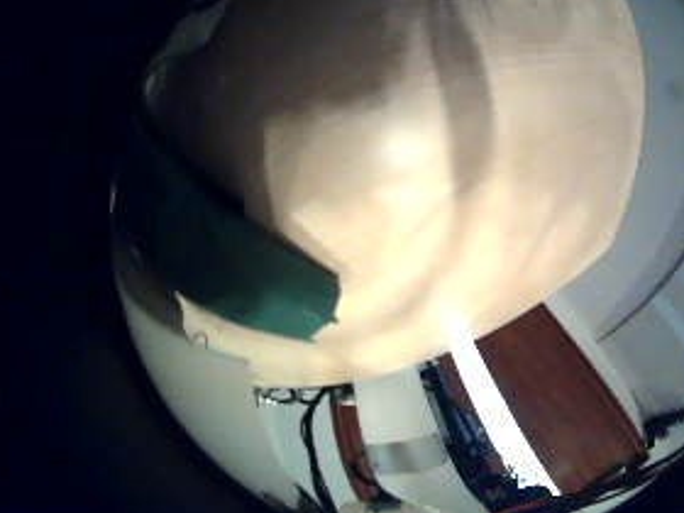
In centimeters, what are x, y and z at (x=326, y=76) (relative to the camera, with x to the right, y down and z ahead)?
(-1.1, -4.7, 4.0)

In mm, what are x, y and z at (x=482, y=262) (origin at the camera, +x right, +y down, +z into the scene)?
(71, 6, 77)

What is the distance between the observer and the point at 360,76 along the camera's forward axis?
0.124 feet

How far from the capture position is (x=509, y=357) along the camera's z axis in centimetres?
87.8

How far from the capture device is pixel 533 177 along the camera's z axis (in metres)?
0.042

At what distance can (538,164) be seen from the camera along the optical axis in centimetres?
3.8

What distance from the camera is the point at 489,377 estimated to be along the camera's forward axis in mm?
925

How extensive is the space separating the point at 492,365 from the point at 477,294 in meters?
1.495

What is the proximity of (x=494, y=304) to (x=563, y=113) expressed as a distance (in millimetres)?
135

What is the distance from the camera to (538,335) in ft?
2.442

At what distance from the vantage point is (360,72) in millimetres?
37

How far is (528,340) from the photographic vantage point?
2.620 ft

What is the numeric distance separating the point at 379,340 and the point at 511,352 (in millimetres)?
1478

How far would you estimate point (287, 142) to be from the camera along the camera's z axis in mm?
53

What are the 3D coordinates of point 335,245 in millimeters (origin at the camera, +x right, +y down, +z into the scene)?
(-2, -4, 77)

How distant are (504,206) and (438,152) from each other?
42 millimetres

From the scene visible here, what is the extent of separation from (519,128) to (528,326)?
5.153 feet

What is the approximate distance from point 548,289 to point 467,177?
0.165 metres

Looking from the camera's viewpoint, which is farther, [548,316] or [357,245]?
[548,316]

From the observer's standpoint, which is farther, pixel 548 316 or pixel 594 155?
pixel 548 316
